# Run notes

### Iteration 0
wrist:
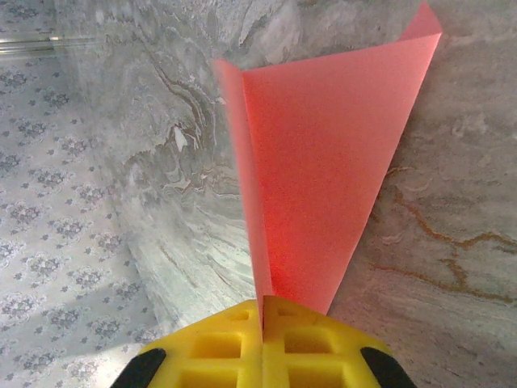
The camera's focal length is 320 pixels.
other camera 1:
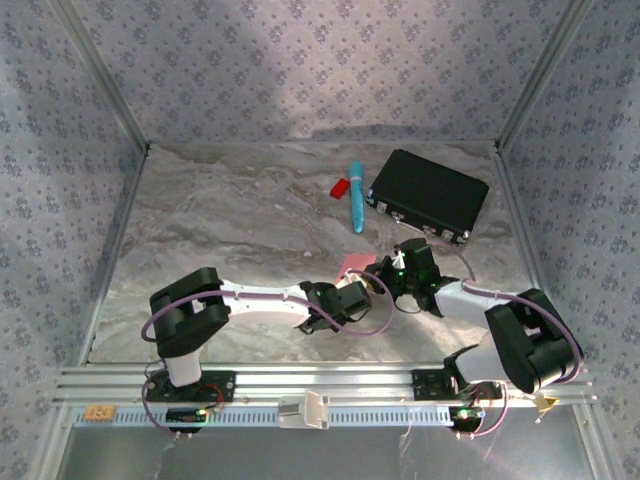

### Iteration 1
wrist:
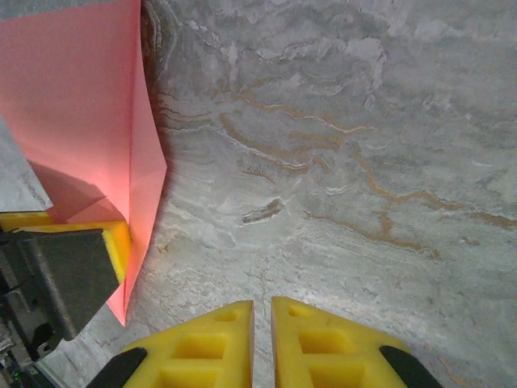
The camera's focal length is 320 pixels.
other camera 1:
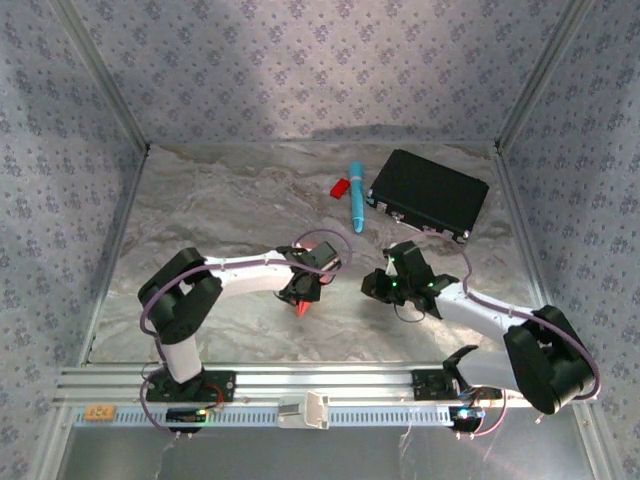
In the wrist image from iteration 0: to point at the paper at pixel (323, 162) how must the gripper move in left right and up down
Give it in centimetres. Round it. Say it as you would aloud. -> Two centimetres right and four centimetres up
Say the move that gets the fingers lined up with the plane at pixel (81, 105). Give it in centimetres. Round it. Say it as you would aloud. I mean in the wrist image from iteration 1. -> Ten centimetres left and four centimetres up
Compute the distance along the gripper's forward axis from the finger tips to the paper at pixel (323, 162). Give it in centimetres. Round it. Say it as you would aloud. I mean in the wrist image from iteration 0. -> Three centimetres
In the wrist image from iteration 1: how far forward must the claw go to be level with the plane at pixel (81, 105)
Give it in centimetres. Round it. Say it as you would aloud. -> Eleven centimetres
